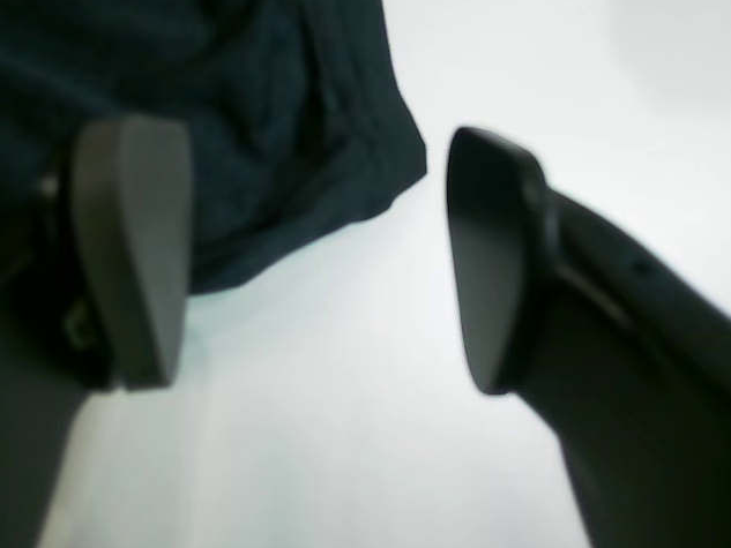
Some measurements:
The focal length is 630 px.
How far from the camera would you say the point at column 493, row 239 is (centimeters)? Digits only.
9.1
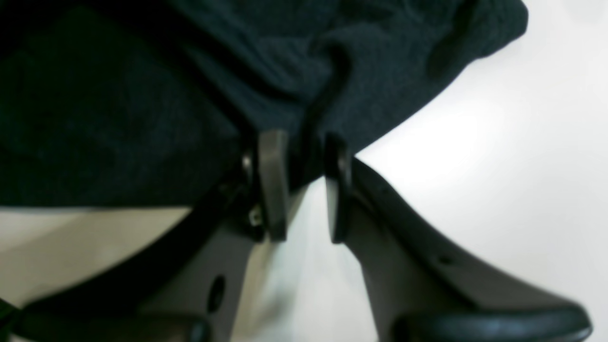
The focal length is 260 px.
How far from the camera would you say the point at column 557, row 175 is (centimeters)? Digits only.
15.2
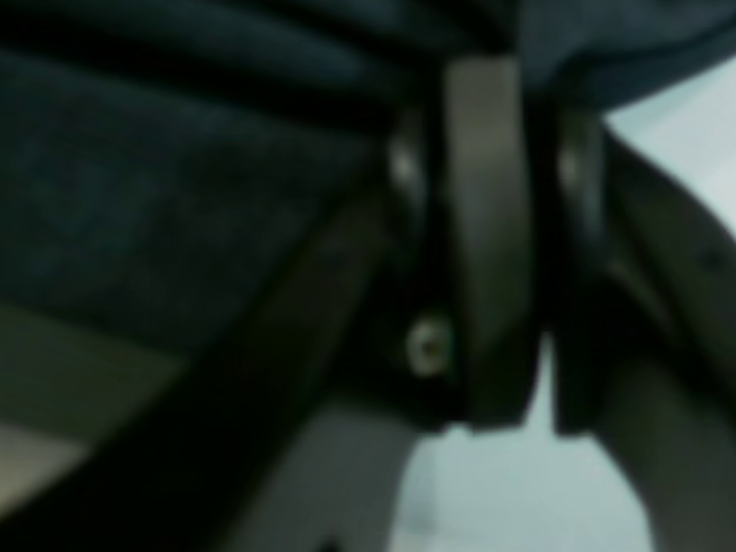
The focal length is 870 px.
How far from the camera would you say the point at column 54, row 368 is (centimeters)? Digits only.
15.9
